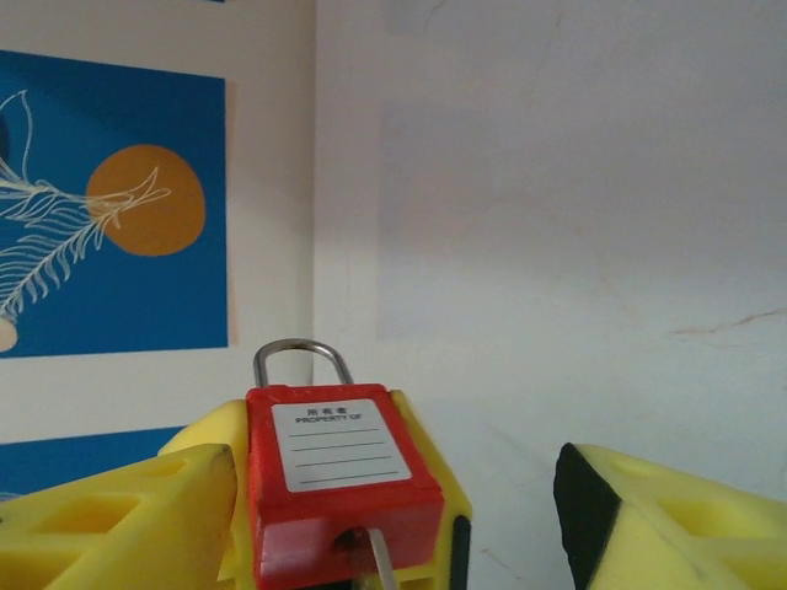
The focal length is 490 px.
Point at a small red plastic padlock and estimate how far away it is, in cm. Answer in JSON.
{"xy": [337, 467], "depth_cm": 10.3}
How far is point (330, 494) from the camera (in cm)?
9.6
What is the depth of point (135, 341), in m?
0.717
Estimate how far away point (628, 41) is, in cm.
18.1
